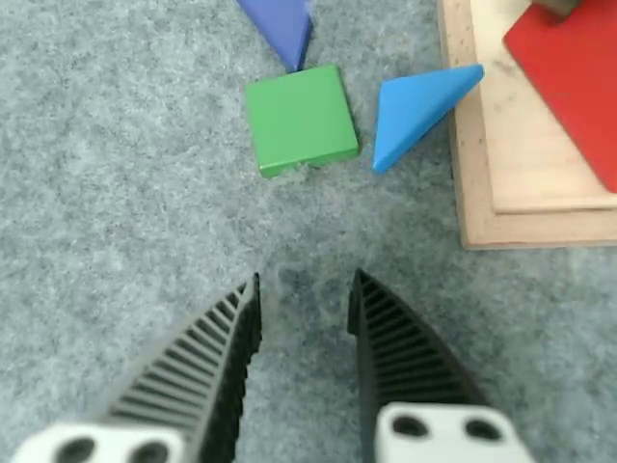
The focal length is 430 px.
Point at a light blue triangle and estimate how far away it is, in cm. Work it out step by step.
Location: (419, 101)
Endpoints: (392, 79), (434, 124)
Size in the image = √((434 − 392)² + (124 − 79)²) = 62 px
Actual size ≈ 2.2 cm
Distance = focal length × actual size / size in the image = 430 × 2.2 / 62 = 15.3 cm
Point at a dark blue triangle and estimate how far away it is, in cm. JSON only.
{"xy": [280, 24], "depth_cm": 16.5}
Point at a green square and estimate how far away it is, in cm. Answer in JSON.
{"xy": [299, 118], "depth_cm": 15.4}
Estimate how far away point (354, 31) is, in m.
0.17
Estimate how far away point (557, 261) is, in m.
0.15
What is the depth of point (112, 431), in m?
0.07
